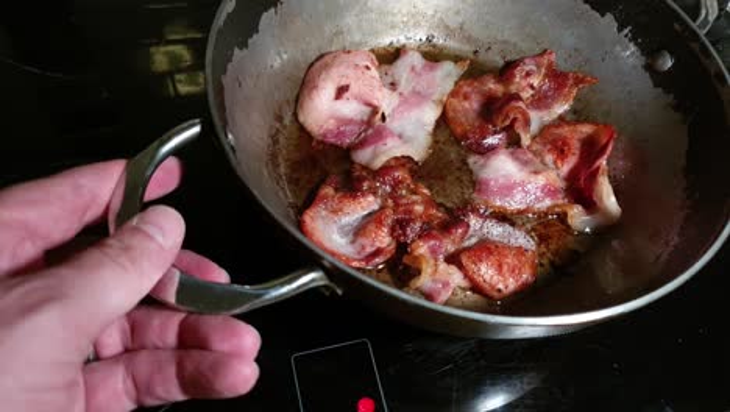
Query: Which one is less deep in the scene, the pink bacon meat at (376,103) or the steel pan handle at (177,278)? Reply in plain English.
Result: The steel pan handle is in front.
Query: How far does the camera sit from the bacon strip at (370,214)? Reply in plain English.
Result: Maybe 50.8 cm.
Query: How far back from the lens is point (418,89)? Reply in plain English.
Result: About 57.0 cm from the camera.
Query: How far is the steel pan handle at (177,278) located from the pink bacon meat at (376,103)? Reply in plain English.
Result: approx 20.4 cm
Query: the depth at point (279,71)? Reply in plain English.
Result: Its depth is about 55.1 cm.
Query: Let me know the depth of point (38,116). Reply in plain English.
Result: I'd say 52.4 cm.
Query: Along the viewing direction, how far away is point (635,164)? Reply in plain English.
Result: It's roughly 56.5 cm from the lens.
